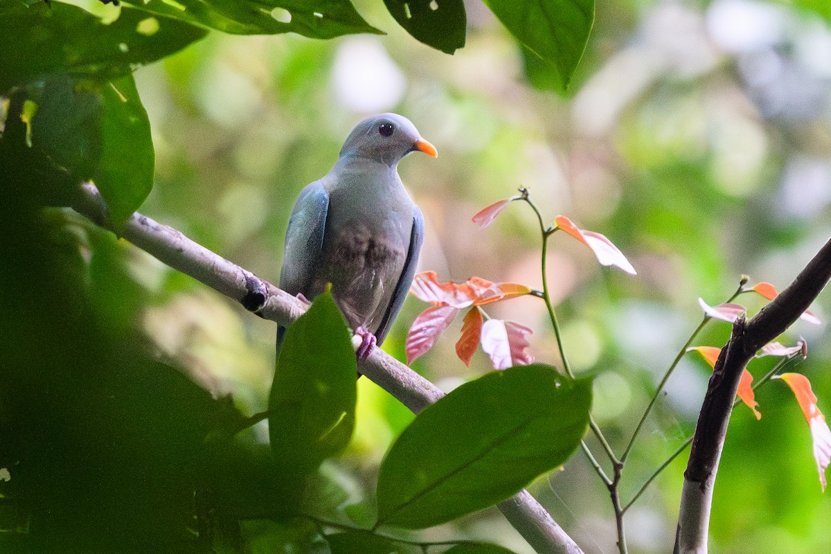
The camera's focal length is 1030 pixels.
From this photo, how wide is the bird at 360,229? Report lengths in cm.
10.7
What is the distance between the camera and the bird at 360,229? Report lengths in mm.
816
